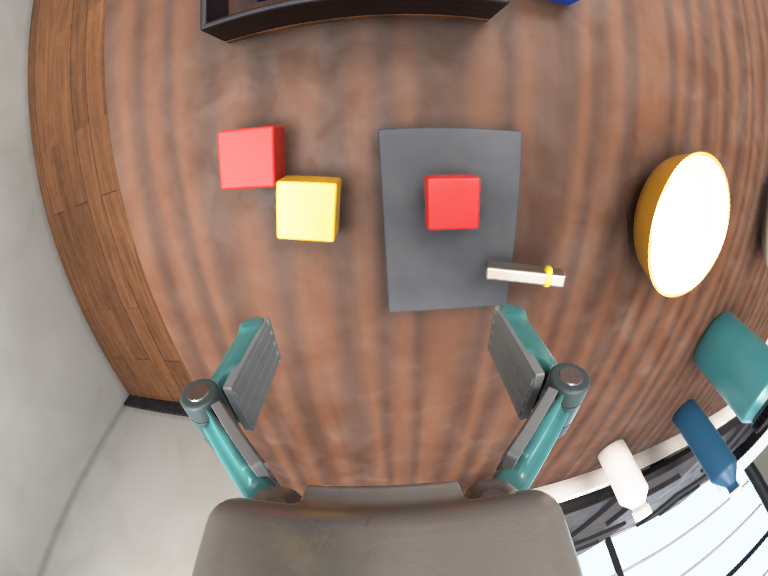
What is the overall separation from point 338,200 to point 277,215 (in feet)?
0.137

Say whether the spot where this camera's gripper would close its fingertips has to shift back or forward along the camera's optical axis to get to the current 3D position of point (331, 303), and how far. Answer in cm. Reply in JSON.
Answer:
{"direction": "forward", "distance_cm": 12.1}

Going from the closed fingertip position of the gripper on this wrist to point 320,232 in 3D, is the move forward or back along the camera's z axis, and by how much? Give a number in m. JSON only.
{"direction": "forward", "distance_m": 0.064}

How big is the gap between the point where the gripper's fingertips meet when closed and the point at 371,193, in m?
0.117

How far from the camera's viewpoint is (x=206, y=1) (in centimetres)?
10.7

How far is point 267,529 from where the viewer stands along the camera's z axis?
0.041 metres

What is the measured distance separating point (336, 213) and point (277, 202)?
39mm

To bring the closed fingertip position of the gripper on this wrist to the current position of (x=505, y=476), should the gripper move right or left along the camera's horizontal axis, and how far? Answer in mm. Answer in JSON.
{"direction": "right", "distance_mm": 32}

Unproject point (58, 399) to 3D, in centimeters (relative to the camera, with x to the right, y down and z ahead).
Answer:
(-190.6, 65.3, 102.8)

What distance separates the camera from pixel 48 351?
102.0 cm

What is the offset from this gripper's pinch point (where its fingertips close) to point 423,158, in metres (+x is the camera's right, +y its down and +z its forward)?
(0.027, -0.105, 0.058)

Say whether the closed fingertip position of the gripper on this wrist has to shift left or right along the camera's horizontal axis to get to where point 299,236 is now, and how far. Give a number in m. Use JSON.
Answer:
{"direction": "left", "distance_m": 0.055}

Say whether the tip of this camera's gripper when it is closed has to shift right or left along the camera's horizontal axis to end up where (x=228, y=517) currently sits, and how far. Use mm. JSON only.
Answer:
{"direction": "left", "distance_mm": 28}

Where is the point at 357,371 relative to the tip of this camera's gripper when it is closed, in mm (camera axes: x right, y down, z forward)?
(-25, 60, 158)

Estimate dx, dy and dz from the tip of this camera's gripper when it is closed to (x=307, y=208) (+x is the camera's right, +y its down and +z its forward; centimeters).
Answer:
(-4.8, -7.1, 5.6)

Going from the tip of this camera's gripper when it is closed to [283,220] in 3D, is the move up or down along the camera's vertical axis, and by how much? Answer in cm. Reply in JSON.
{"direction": "up", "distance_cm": 6.4}

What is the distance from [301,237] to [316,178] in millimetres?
41

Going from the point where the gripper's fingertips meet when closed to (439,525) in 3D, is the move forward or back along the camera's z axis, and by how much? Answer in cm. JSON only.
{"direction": "back", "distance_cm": 9.3}

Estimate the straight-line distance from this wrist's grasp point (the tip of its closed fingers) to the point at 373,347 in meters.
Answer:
0.148

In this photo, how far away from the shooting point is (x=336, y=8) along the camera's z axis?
0.129m
